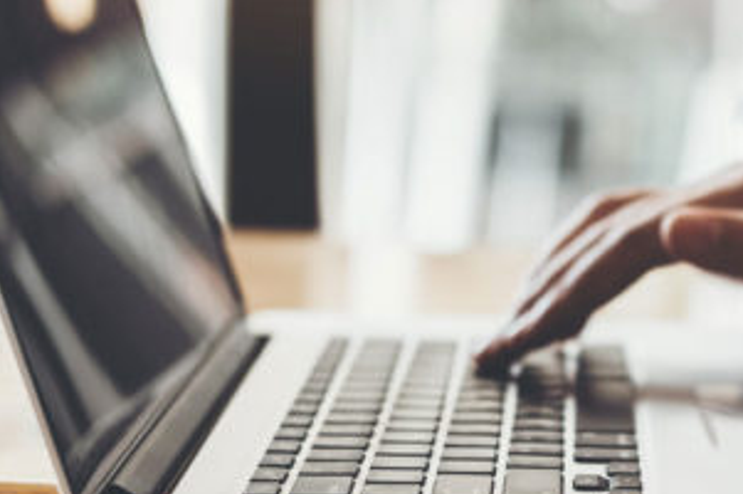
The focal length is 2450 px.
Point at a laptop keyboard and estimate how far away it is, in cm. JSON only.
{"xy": [455, 433], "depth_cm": 84.5}
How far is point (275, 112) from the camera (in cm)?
139.0
